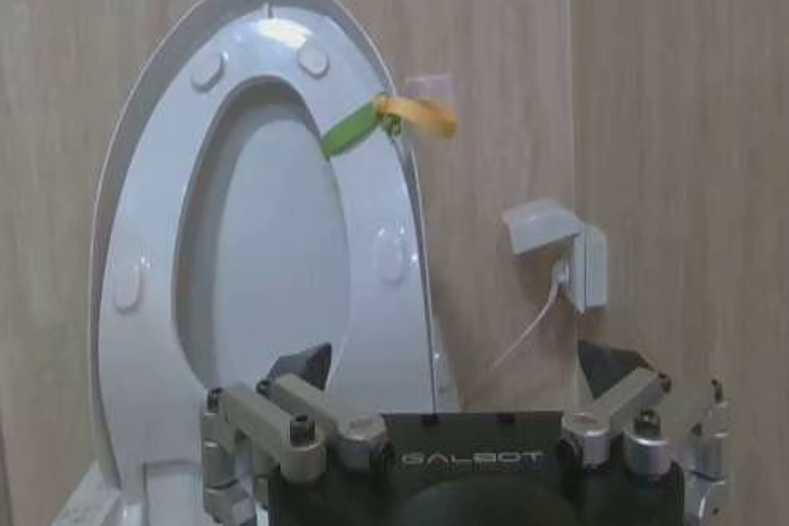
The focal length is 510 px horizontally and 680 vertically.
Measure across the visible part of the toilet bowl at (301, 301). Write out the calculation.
Physical size ~ 38.9 cm
Edge pixels: (91, 260), (438, 328)
Size in pixels = sqrt((438 - 91)**2 + (328 - 260)**2) = 354 px
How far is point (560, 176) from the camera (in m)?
0.948
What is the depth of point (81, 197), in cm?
88.0
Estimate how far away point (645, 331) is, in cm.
69.7
